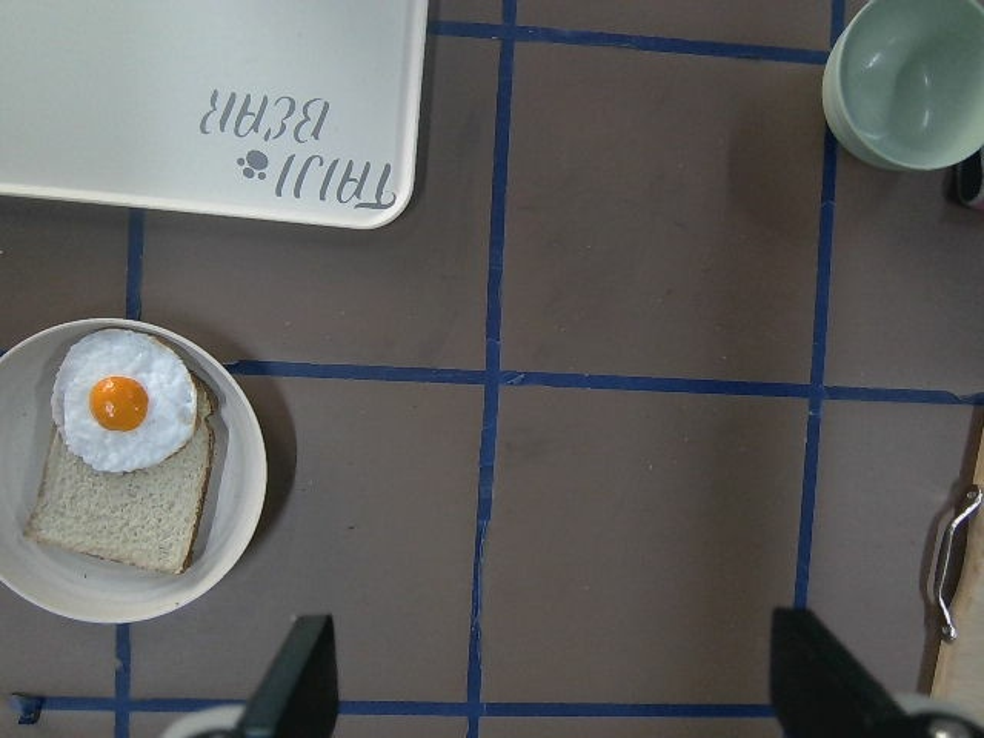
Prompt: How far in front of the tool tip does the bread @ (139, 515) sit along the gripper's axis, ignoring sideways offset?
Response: 12.0 in

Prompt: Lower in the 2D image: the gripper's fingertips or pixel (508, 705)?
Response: Pixel (508, 705)

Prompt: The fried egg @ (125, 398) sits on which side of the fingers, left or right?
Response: Left

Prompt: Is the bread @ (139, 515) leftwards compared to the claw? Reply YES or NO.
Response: YES

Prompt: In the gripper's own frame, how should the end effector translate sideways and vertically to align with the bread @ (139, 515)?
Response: Left 9.8 in, down 2.9 in

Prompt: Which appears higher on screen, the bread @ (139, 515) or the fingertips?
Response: The bread @ (139, 515)

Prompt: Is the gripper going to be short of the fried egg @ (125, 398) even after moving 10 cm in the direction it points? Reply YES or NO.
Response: YES

